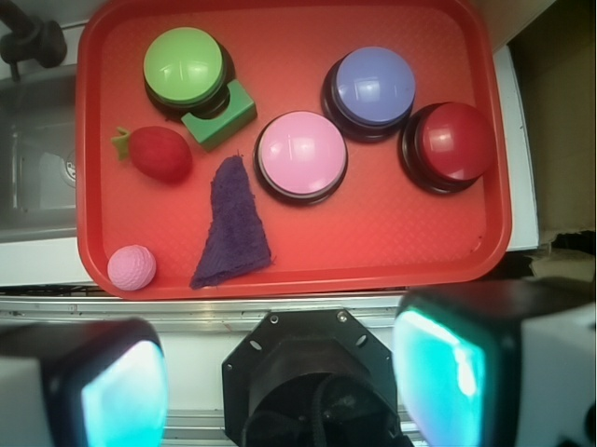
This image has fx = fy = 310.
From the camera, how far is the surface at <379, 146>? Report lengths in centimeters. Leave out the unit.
29.5
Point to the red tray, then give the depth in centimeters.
<410, 252>, 29.3 cm
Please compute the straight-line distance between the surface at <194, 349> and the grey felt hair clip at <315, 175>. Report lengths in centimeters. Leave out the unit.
Not in this picture.
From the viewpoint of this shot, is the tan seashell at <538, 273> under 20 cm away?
No tan seashell in this image.
